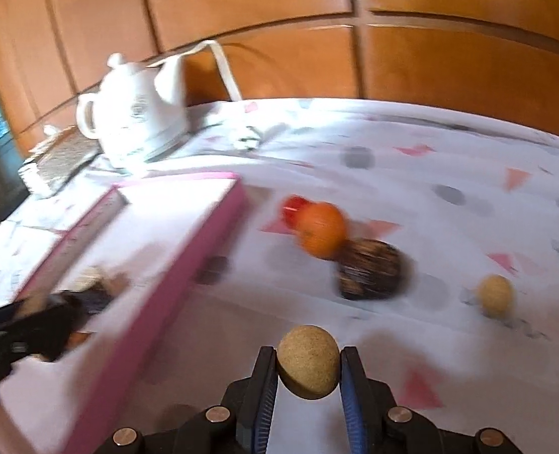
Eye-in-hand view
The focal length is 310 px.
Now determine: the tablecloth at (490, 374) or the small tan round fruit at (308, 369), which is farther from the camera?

The tablecloth

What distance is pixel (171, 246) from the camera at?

26.5 centimetres

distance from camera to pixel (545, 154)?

28.5 centimetres

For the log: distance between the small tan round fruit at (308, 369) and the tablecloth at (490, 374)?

11.6 centimetres

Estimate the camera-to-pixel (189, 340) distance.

18.5 centimetres

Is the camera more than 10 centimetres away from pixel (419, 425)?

Nope

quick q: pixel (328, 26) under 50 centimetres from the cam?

Yep

